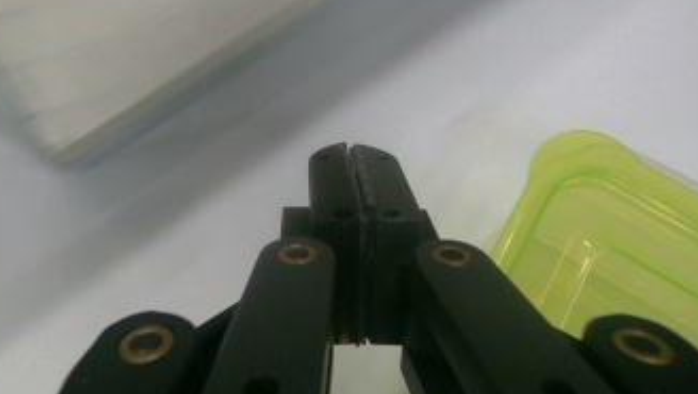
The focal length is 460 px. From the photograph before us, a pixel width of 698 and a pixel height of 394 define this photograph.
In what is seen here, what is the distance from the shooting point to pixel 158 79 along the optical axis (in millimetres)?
172

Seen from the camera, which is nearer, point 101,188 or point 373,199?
point 373,199

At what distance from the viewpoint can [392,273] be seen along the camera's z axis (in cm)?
8.6

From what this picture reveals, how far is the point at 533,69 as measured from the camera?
0.200 m

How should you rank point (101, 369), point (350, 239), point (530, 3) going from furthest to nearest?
point (530, 3) > point (350, 239) > point (101, 369)

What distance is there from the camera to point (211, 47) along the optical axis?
177 millimetres

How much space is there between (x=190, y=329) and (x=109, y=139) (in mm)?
135

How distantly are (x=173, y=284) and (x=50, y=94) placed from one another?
0.086 meters

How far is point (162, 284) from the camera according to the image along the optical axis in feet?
0.536

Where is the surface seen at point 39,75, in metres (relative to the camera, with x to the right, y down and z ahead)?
(-0.119, -0.047, 0.169)

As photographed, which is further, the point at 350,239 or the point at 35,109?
the point at 35,109

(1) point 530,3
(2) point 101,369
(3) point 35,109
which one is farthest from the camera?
(1) point 530,3

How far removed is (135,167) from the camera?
0.174 metres

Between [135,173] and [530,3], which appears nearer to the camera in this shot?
[135,173]

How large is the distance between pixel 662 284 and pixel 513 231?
0.057m

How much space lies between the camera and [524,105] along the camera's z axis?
0.195 m

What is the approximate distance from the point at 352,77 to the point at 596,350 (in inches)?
5.93

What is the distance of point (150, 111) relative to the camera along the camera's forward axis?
0.174m

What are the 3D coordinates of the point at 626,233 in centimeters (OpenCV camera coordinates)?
(10.5, 1.4, 18.2)

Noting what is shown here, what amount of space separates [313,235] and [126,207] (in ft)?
0.375

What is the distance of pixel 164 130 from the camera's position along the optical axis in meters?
0.179

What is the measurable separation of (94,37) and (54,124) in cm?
3.9

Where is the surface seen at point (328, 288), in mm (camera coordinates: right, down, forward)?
(-3, 14, 71)
